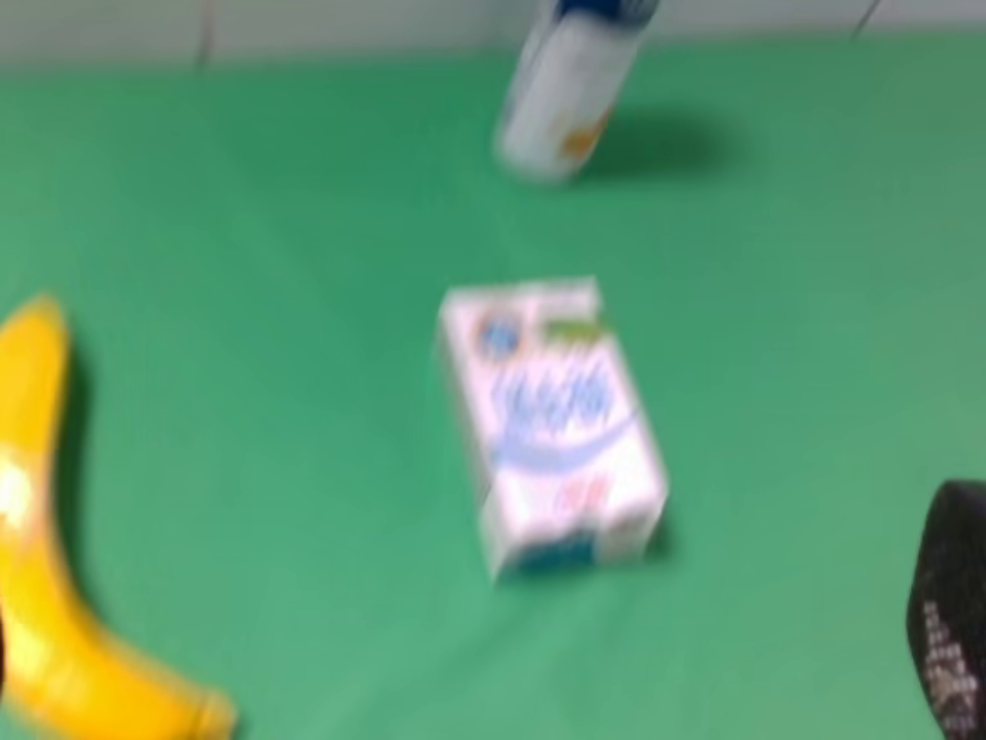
How far apart are the jaw tips and the bottle seen at [593, 24]? Roughly is fine. Reply in plain English. -> Distance is 36cm.
Relative to the hand, does the banana seen at [37, 550] fall on the left or right? Reply in plain English. -> Should be left.
Check whether the carton seen at [553, 428] sits less than 40cm away from the jaw tips. True or false? -> True.
How much approach distance remains between the fingertips and the banana seen at [37, 550]? Roughly is fine. Reply in plain English. -> 19cm in the pointing direction.
